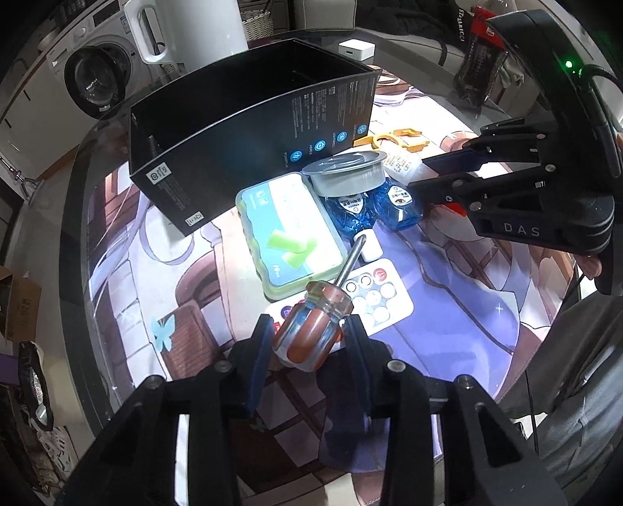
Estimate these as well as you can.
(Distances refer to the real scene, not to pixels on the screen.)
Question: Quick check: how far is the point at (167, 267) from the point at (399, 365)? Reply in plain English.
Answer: In the real scene, the point at (167, 267) and the point at (399, 365) are separated by 6.4 in, point to point.

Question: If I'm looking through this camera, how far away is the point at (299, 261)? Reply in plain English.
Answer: Looking through the camera, the point at (299, 261) is about 5.3 in away.

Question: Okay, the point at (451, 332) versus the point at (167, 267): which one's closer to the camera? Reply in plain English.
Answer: Between the point at (451, 332) and the point at (167, 267), the lens is nearest to the point at (451, 332).

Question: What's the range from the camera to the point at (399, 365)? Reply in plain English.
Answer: From the lens, the point at (399, 365) is about 2.9 in away.

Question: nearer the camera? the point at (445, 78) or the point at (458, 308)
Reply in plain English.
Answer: Looking at the point at (445, 78) and the point at (458, 308), the camera sits closer to the point at (458, 308).

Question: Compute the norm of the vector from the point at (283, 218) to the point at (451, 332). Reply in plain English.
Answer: Taking depth into account, the point at (283, 218) and the point at (451, 332) are 5.2 in apart.

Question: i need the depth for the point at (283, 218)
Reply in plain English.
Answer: The range from the camera to the point at (283, 218) is 5.7 in.

